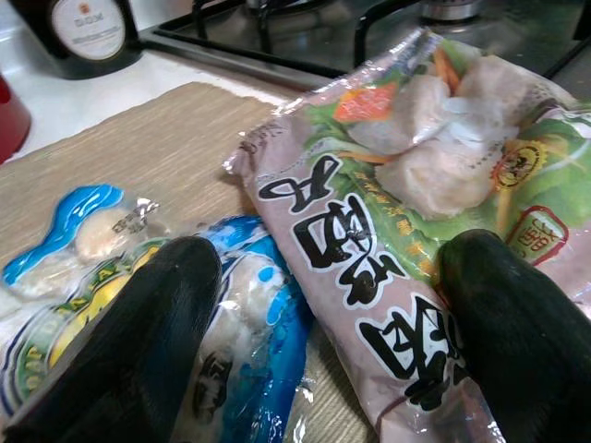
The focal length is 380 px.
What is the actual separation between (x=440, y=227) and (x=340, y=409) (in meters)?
0.06

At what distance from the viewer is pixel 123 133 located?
25.2 centimetres

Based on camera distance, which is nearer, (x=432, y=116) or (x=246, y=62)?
(x=432, y=116)

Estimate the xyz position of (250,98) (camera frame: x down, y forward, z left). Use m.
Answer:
(-0.091, 0.269, 0.034)

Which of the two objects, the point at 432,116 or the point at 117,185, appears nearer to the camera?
the point at 432,116

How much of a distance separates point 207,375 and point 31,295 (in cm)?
7.5

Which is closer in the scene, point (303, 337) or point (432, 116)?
point (303, 337)

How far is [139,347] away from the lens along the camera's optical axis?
61 millimetres

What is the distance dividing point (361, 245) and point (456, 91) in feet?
0.30

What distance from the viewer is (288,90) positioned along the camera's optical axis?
10.60 inches

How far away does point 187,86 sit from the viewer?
297mm

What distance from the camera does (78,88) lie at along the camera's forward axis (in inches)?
13.37

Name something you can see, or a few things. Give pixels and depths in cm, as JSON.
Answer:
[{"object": "smaller blue packet", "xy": [250, 359], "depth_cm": 9.7}]

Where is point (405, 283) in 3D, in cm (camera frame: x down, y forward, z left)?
(1.5, 9.6, -2.8)

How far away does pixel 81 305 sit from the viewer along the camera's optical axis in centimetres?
11.9

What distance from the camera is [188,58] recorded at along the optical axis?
35.2 cm

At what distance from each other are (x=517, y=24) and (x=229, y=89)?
220mm

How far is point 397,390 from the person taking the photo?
0.08 m
